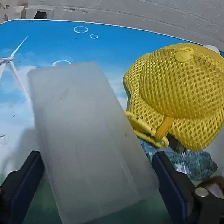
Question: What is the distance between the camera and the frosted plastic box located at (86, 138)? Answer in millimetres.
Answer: 109 millimetres.

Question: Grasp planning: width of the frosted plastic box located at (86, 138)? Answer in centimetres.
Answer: 5.8 centimetres.

